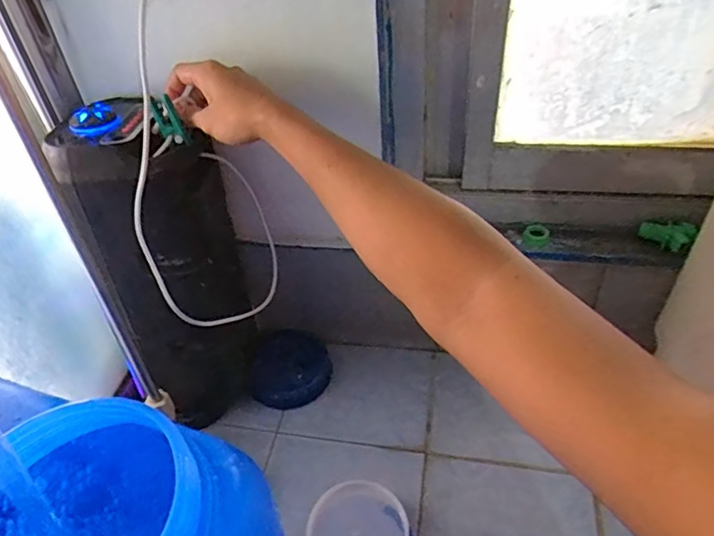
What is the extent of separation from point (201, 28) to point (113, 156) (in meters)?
0.157

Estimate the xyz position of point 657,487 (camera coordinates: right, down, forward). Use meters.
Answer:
(0.134, 0.098, 0.242)

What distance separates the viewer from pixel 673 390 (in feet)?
0.886

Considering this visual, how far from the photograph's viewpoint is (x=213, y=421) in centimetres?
73.0

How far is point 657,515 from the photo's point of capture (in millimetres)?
244

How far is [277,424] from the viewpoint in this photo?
74.0 cm

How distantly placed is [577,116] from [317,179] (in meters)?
0.335

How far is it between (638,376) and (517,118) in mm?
410

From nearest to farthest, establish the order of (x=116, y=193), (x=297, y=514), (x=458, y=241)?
(x=458, y=241), (x=116, y=193), (x=297, y=514)

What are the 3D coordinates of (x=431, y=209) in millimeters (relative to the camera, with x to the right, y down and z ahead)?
(54, -42, 393)

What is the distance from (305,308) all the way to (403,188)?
1.364 ft

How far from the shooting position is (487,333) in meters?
0.333

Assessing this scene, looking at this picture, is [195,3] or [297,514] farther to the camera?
[297,514]

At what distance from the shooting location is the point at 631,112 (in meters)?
0.594

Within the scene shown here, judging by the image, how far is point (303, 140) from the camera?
1.499ft

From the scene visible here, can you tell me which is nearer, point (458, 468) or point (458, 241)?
point (458, 241)

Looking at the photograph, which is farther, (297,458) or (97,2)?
(297,458)

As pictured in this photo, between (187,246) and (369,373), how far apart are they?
1.111ft

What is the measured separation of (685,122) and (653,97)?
54 millimetres

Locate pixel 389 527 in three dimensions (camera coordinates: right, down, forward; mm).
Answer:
(36, 287, 601)

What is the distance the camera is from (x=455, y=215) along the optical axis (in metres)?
0.389

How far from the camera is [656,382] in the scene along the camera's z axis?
0.277 m

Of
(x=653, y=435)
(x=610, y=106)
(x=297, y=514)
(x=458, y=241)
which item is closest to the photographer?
(x=653, y=435)
